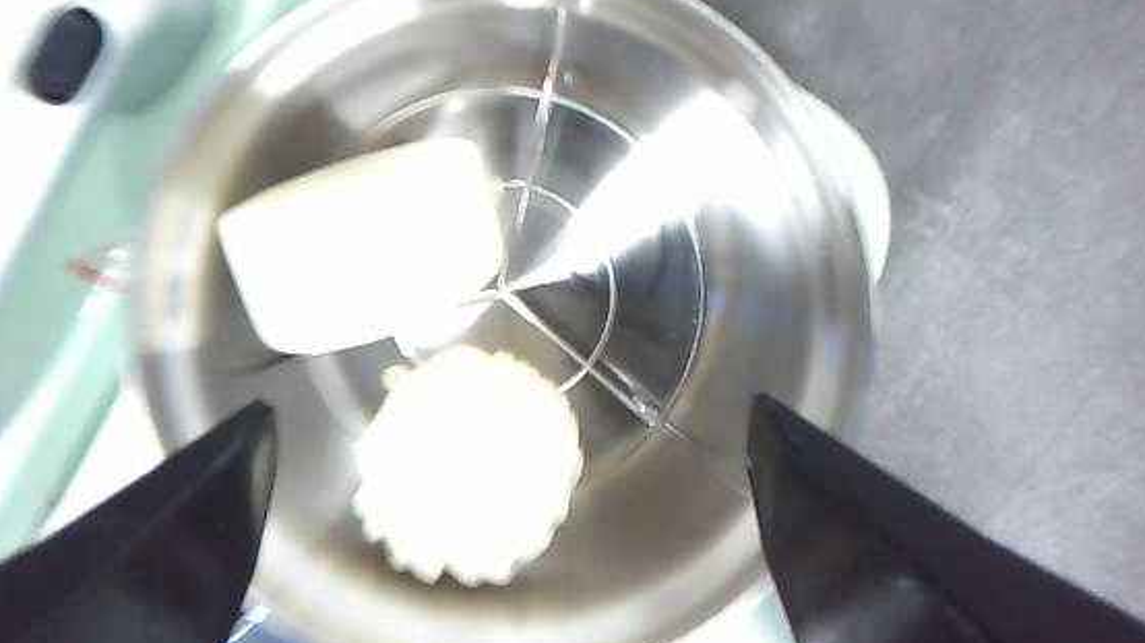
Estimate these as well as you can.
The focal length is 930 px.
Prompt: Could you tell me the width of the smooth block bun seen at (362, 242)?
Response: I'd estimate 3.9 centimetres.

Prompt: Distance between the ridged shell-shaped bun seen at (463, 464) and the steamer seen at (740, 127) please
Response: It's about 10.0 centimetres.

Prompt: Please work out how wide the ridged shell-shaped bun seen at (463, 464) is.
Response: Close to 5.3 centimetres.

Prompt: Is it the ridged shell-shaped bun seen at (463, 464) or the steamer that's closer to the camera?
Response: That would be the steamer.

Prompt: longest dimension the smooth block bun seen at (362, 242)
Response: Roughly 6.3 centimetres.

